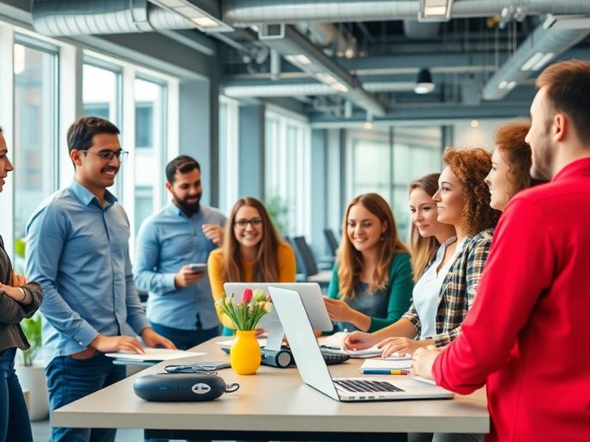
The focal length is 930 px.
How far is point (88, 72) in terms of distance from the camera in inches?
327

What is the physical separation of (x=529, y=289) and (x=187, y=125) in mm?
8560

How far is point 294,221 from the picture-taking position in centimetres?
1635

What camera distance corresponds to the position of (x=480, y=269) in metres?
2.58

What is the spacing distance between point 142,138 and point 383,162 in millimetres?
8607

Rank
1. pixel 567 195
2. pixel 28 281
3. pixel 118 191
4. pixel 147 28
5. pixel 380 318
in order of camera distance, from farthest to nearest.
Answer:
1. pixel 118 191
2. pixel 147 28
3. pixel 380 318
4. pixel 28 281
5. pixel 567 195

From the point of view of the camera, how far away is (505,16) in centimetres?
574

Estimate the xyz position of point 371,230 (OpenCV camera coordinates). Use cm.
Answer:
(33, 4, 400)

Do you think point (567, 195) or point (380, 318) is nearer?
point (567, 195)

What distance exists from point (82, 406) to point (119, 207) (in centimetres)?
161

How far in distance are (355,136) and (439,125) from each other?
162 cm

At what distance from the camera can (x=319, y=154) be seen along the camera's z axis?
1720 cm

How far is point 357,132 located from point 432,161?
5.02ft

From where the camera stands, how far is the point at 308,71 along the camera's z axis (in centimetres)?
867

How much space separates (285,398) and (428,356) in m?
0.45

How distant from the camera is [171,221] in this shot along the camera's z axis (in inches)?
202

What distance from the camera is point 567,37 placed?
6.95 meters

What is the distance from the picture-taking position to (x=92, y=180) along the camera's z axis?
3564mm

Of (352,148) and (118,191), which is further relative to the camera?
(352,148)

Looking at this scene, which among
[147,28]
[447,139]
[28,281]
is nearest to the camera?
[28,281]

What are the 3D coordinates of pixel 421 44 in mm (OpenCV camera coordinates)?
(1632, -2271, 11902)

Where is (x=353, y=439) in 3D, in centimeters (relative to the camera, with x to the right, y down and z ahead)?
(14, 52, 222)

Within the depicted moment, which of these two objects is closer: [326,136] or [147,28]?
[147,28]
